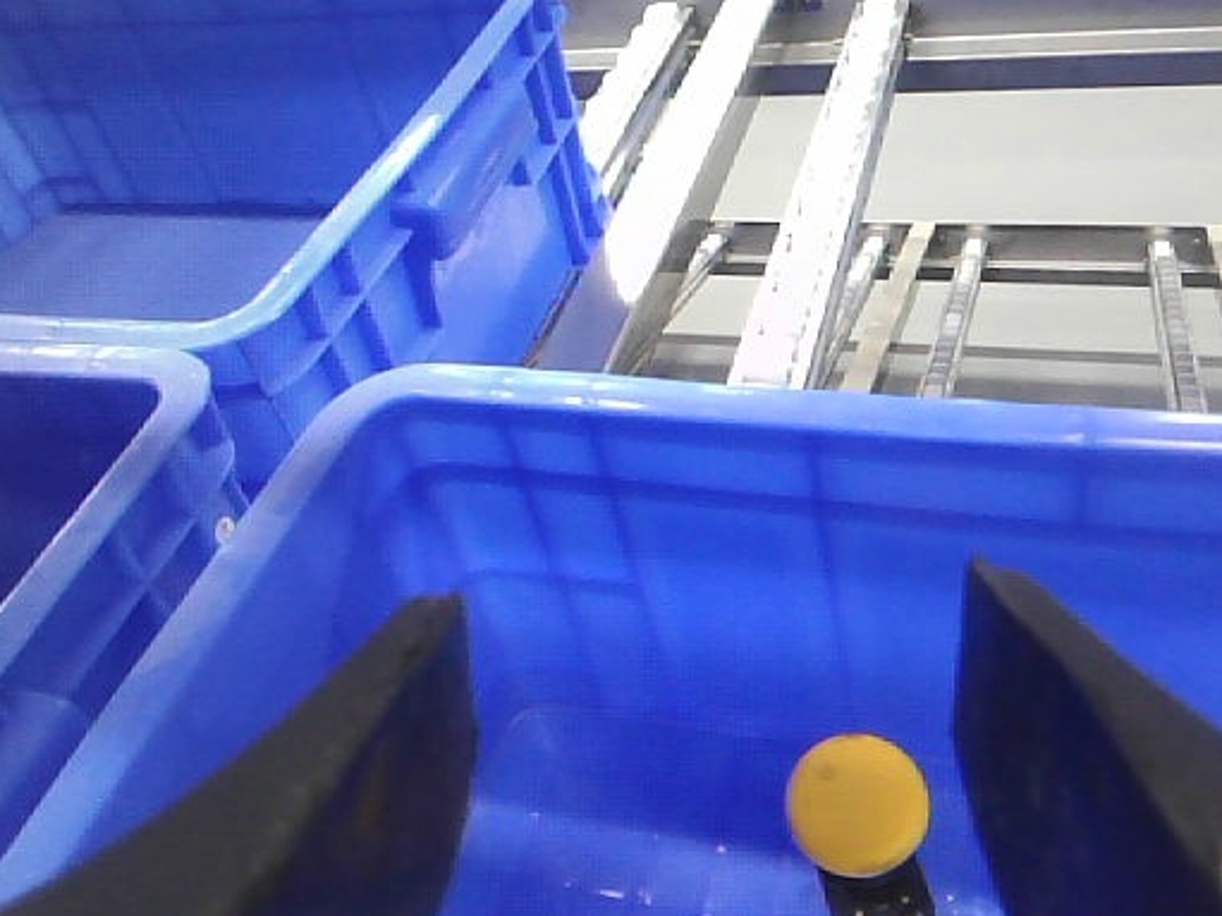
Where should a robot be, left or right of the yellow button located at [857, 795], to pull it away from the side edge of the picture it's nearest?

left

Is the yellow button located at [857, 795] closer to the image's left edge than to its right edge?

no

